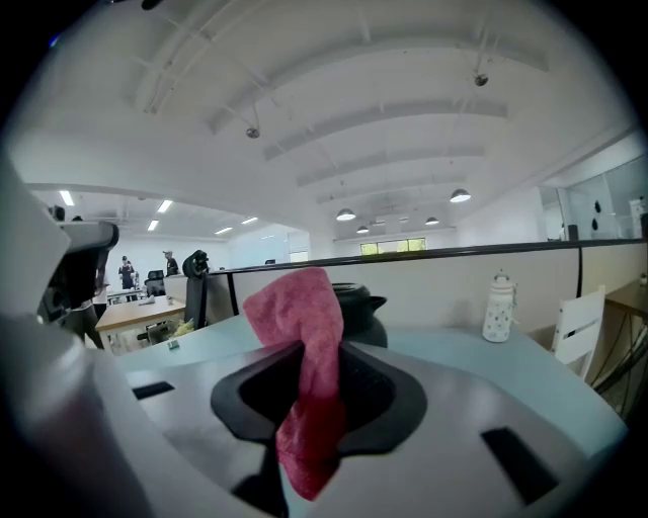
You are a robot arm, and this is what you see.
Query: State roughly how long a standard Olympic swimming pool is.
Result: 50 metres
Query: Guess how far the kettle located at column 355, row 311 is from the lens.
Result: 0.17 metres.
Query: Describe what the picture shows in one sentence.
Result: A black gripper holds a pink cloth above a light-coloured table, with a dark spouted pot and a white patterned bottle nearby in a large, bright office.
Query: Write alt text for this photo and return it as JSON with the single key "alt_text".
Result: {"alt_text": "Wide-angle view of a black gripper holding a pink cloth over a pale table in a bright, white-ceilinged office, with a dark pot and a white bottle behind it."}
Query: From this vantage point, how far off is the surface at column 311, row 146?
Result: 3.02 metres.
